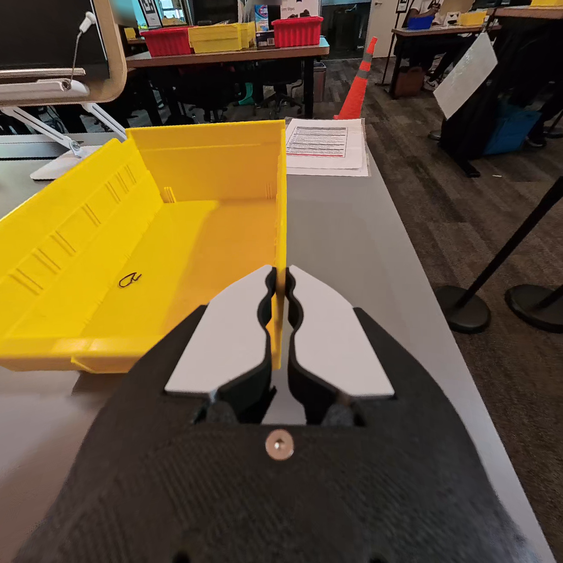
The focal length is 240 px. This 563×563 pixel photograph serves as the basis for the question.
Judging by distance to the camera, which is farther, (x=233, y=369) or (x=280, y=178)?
(x=280, y=178)

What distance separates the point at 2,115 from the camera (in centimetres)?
179.5

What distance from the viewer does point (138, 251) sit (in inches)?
11.74

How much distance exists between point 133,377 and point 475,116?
256.6 centimetres

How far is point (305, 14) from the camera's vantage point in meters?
1.534

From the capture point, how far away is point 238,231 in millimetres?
315

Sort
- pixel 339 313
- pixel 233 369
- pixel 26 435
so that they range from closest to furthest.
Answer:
pixel 233 369 < pixel 339 313 < pixel 26 435

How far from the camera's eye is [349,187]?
1.262 feet

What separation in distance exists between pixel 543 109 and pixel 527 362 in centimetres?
232.8

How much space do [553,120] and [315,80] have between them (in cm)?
262.9

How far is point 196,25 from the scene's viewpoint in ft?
6.905

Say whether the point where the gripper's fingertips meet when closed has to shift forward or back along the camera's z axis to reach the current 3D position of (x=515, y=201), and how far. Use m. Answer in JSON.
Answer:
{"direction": "forward", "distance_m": 1.429}

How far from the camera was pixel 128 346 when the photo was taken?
14.6 cm

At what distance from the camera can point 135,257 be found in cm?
29.1

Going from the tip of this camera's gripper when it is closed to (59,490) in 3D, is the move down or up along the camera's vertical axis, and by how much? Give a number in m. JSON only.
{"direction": "down", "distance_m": 0.141}

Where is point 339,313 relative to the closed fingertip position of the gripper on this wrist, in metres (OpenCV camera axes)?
(0.023, 0.020, -0.052)

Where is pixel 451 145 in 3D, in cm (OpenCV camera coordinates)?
(147.7, -118.1, 205.3)

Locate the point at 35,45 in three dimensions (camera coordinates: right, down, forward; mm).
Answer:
(-340, -325, 326)

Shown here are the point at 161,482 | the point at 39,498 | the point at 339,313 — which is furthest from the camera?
the point at 39,498

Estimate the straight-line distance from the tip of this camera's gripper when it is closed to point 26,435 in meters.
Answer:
0.223

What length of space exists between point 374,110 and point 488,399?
3.510m

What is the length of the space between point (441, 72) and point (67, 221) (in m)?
5.148

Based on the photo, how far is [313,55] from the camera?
4.207ft

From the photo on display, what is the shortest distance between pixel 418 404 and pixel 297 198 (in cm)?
34.8

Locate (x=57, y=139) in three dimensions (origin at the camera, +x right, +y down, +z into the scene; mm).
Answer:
(-456, -289, 481)

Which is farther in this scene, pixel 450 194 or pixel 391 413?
pixel 450 194

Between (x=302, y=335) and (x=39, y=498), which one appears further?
(x=39, y=498)
